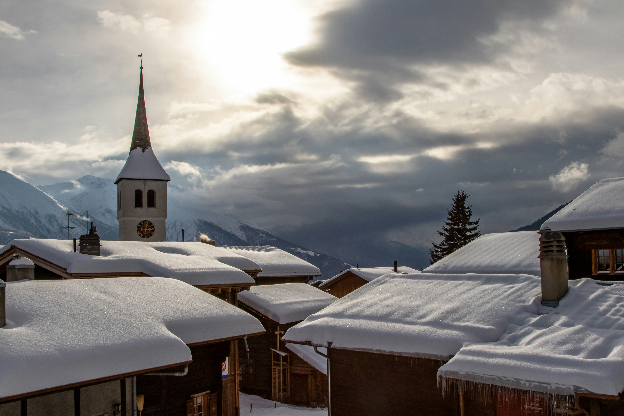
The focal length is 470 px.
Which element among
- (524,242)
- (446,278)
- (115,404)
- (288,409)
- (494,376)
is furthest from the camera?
(524,242)

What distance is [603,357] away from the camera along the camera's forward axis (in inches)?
354

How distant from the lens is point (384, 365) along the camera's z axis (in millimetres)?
12367

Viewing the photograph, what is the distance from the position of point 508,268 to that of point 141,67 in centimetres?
4112

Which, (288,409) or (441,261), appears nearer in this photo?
(288,409)

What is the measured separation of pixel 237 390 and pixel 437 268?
1260 centimetres

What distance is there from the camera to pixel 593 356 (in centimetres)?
905

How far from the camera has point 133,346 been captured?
32.7 ft

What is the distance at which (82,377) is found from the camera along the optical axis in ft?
28.6

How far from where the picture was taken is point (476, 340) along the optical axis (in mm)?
10656

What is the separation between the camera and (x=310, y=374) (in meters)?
21.9

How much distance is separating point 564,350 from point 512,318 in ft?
7.15

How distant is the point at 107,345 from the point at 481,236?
84.1 ft

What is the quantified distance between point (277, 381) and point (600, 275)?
49.6ft

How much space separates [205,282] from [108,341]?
10.3 meters

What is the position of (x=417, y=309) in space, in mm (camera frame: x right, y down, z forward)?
(2919, 2786, 12969)

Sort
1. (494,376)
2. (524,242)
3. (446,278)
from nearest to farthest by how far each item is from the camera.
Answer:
(494,376) < (446,278) < (524,242)

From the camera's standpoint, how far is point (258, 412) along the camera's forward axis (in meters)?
20.5

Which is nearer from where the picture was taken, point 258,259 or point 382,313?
point 382,313

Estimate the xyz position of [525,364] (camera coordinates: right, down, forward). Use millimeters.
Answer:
(4124, 3028, 9102)

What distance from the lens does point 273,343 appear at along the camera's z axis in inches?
907

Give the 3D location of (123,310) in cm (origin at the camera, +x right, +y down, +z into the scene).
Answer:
(-464, 252, 1155)

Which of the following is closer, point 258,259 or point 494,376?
point 494,376
